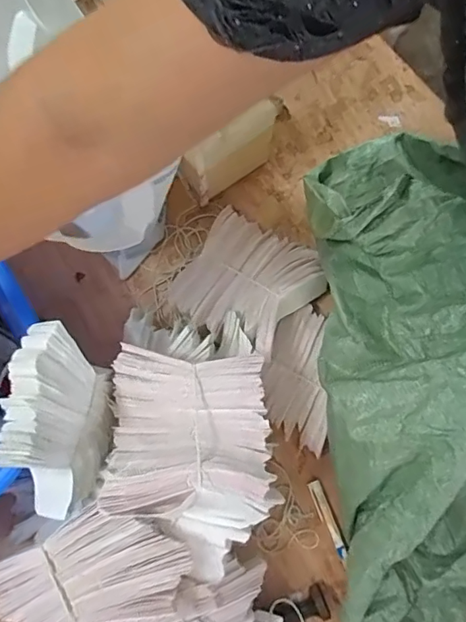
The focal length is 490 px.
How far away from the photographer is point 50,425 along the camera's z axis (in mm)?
392

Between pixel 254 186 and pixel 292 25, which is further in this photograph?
pixel 254 186

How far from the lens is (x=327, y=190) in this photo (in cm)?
58.4

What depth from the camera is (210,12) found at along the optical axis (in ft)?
0.666

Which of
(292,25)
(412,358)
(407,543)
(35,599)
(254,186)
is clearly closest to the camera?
(292,25)

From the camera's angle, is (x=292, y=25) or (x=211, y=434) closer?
(x=292, y=25)

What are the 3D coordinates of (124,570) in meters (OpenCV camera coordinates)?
(-0.086, 0.206, 0.407)

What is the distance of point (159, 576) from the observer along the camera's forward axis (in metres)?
0.410

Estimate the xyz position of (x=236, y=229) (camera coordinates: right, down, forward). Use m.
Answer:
(0.006, -0.105, 0.609)

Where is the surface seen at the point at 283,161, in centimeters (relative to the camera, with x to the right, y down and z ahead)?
(7.1, -20.7, 66.0)

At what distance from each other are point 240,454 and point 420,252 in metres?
0.265

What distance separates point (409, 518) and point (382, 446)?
2.57 inches

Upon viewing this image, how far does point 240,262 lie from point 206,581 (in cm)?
32.8

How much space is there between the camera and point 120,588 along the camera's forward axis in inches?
15.82

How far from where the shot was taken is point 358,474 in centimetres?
49.4

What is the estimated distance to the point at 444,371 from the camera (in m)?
0.475

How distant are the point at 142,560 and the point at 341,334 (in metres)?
0.286

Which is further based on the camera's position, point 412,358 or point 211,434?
point 412,358

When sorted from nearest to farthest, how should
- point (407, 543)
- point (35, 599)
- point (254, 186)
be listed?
point (35, 599) → point (407, 543) → point (254, 186)

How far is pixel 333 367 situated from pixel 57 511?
30.2 cm

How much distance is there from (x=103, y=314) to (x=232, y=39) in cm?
44.4

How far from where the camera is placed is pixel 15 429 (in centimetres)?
37.9

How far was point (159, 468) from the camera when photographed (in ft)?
1.335
